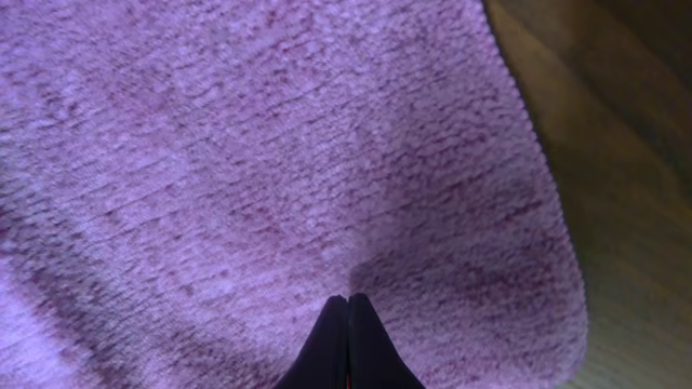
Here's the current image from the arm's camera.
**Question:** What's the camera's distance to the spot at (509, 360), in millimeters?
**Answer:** 108 mm

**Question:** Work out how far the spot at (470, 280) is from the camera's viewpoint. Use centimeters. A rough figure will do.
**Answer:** 10 cm

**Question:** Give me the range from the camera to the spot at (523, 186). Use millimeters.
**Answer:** 95 mm

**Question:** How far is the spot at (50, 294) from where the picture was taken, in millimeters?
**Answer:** 108 mm

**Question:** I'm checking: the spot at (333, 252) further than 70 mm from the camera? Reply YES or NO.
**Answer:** YES

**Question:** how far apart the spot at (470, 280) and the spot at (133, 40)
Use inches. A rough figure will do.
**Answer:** 4 in

